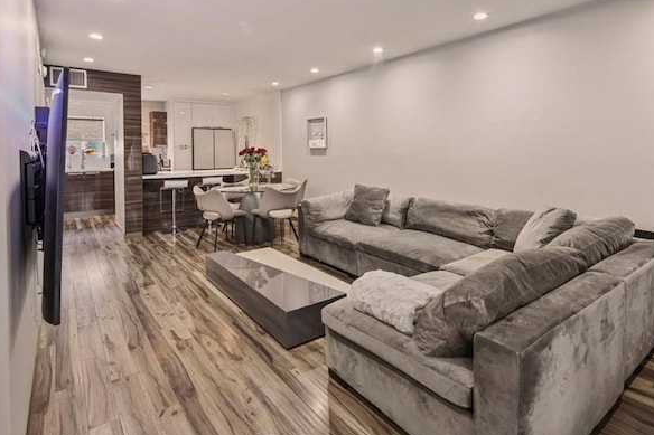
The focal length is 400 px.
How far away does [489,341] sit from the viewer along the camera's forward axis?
1.48m

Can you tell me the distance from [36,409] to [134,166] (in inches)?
192

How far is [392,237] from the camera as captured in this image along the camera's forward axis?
4218 mm

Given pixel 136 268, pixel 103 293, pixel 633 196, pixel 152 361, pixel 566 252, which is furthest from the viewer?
pixel 136 268

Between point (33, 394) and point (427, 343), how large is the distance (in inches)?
87.7

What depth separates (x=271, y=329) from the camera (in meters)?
3.02

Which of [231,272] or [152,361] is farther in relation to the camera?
[231,272]

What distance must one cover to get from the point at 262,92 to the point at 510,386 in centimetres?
778

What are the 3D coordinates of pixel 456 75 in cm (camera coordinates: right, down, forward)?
(145, -160, 450)

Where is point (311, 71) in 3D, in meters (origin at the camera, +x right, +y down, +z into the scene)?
(-0.23, -2.20, 6.01)

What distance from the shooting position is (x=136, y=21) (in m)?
3.75

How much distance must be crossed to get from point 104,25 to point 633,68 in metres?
4.64

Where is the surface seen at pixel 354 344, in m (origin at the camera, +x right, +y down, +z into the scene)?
(0.15, 0.69, 2.17)

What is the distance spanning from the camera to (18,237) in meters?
1.81

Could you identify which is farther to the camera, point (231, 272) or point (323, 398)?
point (231, 272)

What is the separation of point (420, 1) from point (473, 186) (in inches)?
79.5

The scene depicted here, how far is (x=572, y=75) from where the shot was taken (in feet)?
11.5

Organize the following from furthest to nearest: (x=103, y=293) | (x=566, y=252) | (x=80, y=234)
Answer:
1. (x=80, y=234)
2. (x=103, y=293)
3. (x=566, y=252)

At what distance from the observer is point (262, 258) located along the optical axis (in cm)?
497

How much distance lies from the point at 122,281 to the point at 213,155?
6195 mm

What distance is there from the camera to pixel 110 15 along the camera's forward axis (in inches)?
141

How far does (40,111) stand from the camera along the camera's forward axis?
3164mm

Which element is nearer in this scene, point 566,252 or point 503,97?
point 566,252
